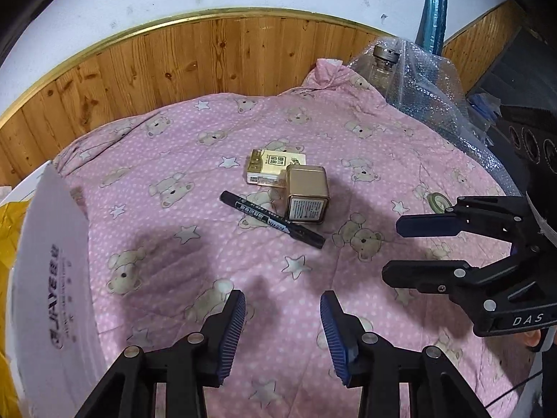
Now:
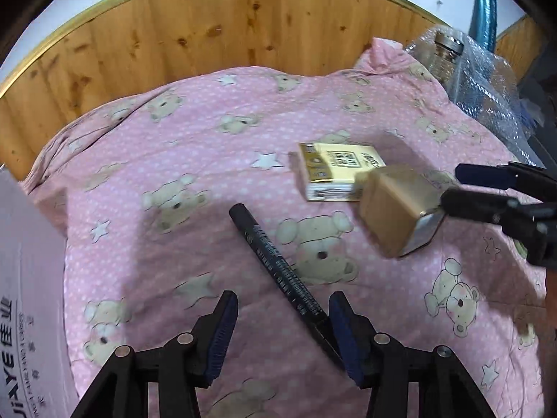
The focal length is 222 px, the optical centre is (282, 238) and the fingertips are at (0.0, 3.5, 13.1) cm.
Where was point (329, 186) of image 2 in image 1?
[259, 175]
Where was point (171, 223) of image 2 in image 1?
[170, 202]
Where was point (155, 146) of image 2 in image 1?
[152, 154]
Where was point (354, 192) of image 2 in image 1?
[278, 181]
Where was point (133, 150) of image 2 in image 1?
[136, 158]
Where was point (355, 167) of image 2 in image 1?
[280, 165]
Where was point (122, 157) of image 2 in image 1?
[127, 163]
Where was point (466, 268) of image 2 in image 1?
[371, 220]
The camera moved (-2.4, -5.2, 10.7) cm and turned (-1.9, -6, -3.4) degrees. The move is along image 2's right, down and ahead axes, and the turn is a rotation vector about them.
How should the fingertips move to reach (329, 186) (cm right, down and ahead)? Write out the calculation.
Match in image 1: (259, 175)
Lens distortion: too large to triangulate
Estimated depth ≈ 15.9 cm
Right of the camera ≈ 3.6 cm
Down from the camera ≈ -3.9 cm
From the fingertips = (right, down, depth) - fingertips = (3.6, -3.9, 15.9) - (0.0, 3.5, 13.1) = (3.6, -7.4, 2.8) cm
Between the fingers? no
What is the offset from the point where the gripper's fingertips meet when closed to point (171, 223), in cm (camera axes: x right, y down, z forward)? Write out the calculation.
Match in image 1: (170, 202)
Lens distortion: too large to triangulate
Estimated depth ≈ 16.5 cm
Right of the camera ≈ -9.1 cm
Down from the camera ≈ -1.3 cm
From the fingertips = (right, down, depth) - fingertips = (-9.1, -1.3, 16.5) - (0.0, 3.5, 13.1) = (-9.1, -4.8, 3.4) cm
Between the fingers? no
